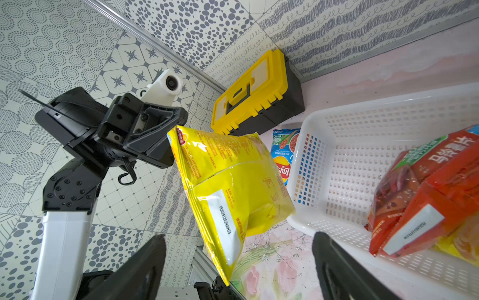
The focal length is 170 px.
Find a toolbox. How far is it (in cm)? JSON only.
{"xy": [254, 94], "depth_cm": 53.6}
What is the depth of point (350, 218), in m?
0.379
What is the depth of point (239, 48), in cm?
62.2
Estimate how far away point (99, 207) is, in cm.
58.8
